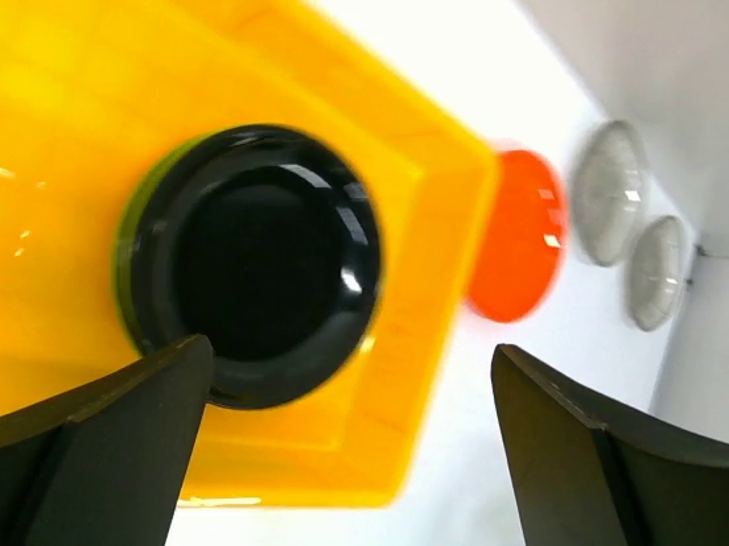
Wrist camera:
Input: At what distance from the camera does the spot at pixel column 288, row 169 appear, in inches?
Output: 10.7 inches
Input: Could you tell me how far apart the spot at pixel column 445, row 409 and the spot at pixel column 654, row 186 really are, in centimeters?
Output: 42.6 centimeters
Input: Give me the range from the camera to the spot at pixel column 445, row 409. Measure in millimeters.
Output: 445 millimeters
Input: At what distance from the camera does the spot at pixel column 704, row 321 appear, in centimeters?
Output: 81.8 centimeters
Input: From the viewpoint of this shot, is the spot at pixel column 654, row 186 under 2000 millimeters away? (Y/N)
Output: Y
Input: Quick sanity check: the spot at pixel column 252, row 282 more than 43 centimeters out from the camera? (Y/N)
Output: N
